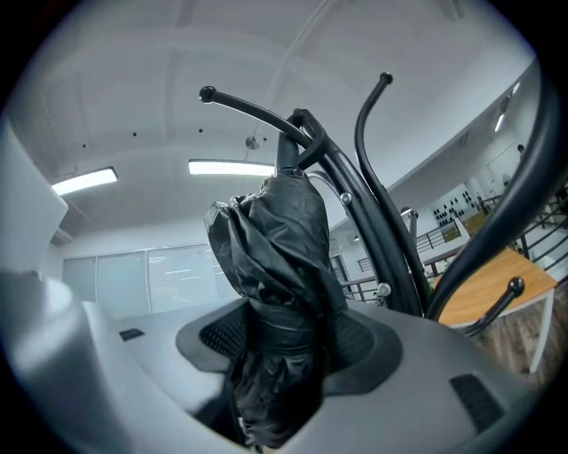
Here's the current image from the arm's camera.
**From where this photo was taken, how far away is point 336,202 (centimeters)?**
about 260.9 cm

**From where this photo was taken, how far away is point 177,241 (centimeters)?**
about 221.8 cm

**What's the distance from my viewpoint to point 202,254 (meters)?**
about 2.296 m

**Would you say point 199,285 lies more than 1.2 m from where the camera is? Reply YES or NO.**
YES

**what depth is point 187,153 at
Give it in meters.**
about 1.781 m

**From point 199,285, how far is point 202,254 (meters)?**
about 0.576 m

